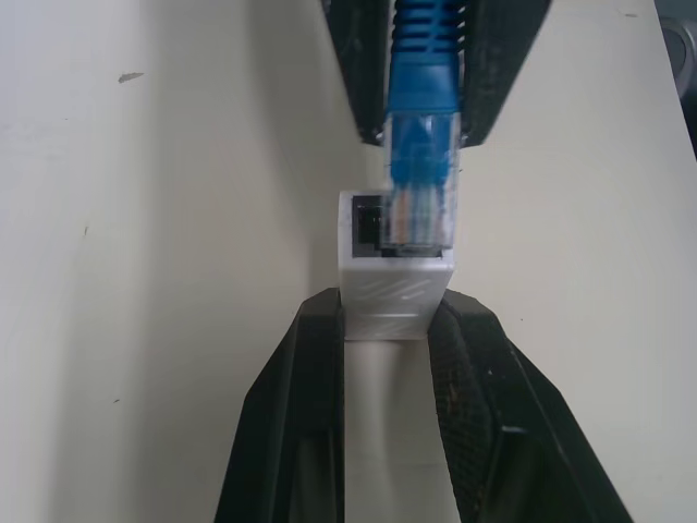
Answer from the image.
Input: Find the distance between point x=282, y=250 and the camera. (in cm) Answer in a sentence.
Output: It's about 10.8 cm away.
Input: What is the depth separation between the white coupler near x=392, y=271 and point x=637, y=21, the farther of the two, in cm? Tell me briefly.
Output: Just about 7.2 cm.
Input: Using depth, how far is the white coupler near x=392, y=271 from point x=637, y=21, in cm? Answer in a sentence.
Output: I'd say 14.4 cm.
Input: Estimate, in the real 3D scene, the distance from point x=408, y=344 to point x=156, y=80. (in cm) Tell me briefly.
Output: Around 10.2 cm.
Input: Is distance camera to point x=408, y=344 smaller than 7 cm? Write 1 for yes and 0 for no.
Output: 0
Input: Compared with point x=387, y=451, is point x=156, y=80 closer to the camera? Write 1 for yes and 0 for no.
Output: 0
